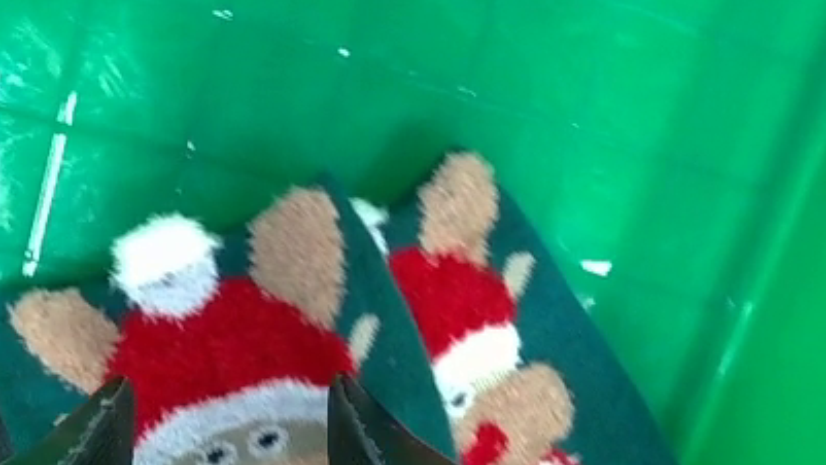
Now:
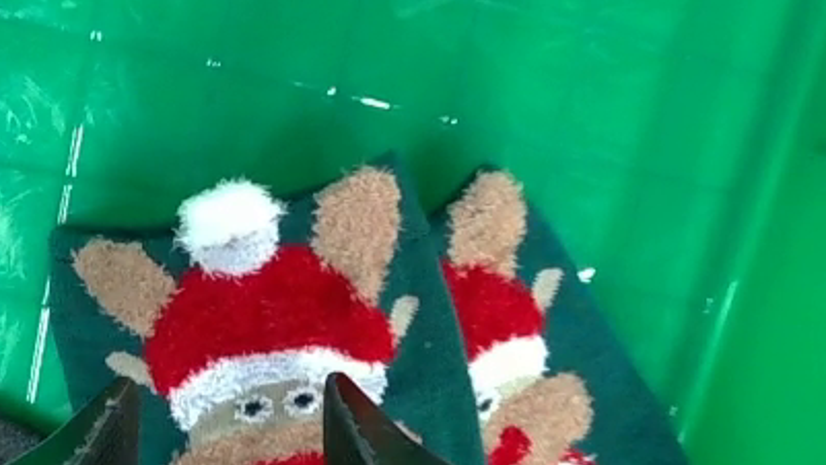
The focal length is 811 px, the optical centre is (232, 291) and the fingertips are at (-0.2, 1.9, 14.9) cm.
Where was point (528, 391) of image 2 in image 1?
[502, 384]
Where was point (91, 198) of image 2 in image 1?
[84, 149]
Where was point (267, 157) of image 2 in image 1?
[269, 119]
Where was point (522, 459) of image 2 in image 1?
[499, 457]
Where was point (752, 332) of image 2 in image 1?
[776, 333]
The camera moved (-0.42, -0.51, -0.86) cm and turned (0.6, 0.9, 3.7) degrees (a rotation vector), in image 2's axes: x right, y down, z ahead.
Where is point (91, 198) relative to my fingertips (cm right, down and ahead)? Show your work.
Same point in image 1: (84, 149)
Lens distortion: small
Without the rotation = (84, 149) rotated by (-0.6, -0.9, -3.7) degrees = (62, 168)
Disparity in y = 168 - 198 = -30 px
Pixels from centre = 168 - 291 = -123 px
Depth = (focal length * move down - pixels from centre * move ahead) / disparity = (811 * (-0.51) - (-123) * (-0.86)) / (-30) = (-413.61 - 105.78) / (-30) = -519.39 / (-30) = 17.3 cm
Right of the camera = (x - centre x) * depth / focal length = (91 - 232) * 17.3 / 811 = -3.0 cm
Down from the camera = (y - centre y) * depth / focal length = (198 - 291) * 17.3 / 811 = -2.0 cm
From the fingertips = (right, down, depth) - fingertips = (-3.0, -2.0, 17.3) - (-0.2, 1.9, 14.9) = (-2.8, -3.9, 2.4) cm
Between the fingers? no
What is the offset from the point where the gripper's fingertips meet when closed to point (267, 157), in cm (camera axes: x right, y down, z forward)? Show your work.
Same point in image 1: (269, 119)
Lens distortion: small
Without the rotation = (269, 119) rotated by (-0.6, -0.9, -3.7) degrees = (245, 126)
Disparity in y = 126 - 157 = -31 px
Pixels from centre = 126 - 291 = -165 px
Depth = (focal length * move down - pixels from centre * move ahead) / disparity = (811 * (-0.51) - (-165) * (-0.86)) / (-31) = (-413.61 - 141.9) / (-31) = -555.51 / (-31) = 17.9 cm
Right of the camera = (x - centre x) * depth / focal length = (267 - 232) * 17.9 / 811 = 0.8 cm
Down from the camera = (y - centre y) * depth / focal length = (157 - 291) * 17.9 / 811 = -3.0 cm
From the fingertips = (right, down, depth) - fingertips = (0.8, -3.0, 17.9) - (-0.2, 1.9, 14.9) = (1.0, -4.9, 3.0) cm
Between the fingers? no
